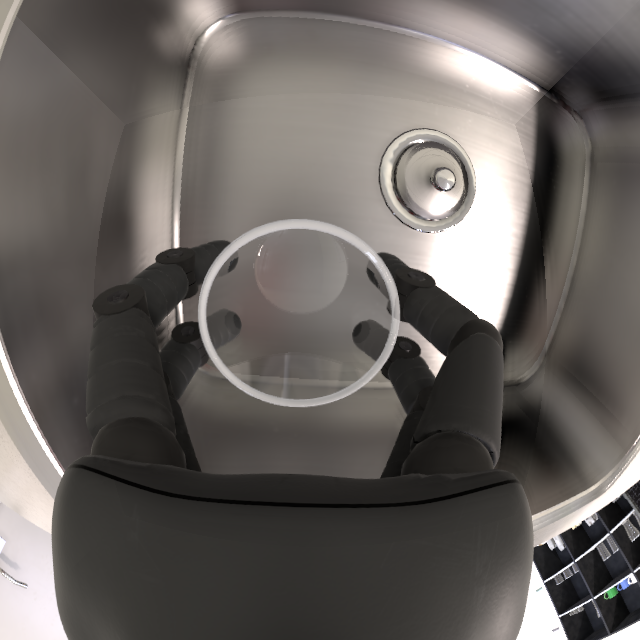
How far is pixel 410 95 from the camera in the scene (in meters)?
0.18

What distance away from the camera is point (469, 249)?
0.23 m

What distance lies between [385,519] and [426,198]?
23.1 cm

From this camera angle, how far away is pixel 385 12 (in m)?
0.13

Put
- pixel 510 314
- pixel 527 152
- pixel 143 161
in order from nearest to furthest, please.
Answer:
pixel 143 161 < pixel 527 152 < pixel 510 314

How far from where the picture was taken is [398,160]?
7.92 inches

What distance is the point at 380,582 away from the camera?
2.1cm

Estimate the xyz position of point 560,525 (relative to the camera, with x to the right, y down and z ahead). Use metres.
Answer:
(0.276, 0.236, 0.187)

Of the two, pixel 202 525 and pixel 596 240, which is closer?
pixel 202 525

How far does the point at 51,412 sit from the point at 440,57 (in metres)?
0.37

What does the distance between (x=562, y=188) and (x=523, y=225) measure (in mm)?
77

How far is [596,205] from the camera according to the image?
197 millimetres

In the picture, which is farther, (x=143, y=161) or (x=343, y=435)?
(x=343, y=435)

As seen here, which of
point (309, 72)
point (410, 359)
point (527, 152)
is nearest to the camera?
point (410, 359)

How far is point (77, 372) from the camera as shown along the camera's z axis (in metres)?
0.12

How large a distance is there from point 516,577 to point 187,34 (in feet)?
1.02

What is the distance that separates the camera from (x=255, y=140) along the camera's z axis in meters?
0.19

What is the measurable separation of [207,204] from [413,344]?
18.7 centimetres

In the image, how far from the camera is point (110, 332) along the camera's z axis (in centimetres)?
5.7

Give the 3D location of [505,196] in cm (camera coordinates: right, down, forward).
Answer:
(17.4, -11.6, 21.4)

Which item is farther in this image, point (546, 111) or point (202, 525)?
point (546, 111)

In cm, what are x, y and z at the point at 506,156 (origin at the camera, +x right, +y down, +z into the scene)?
(17.3, -15.2, 19.9)

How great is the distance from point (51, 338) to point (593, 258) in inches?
17.86
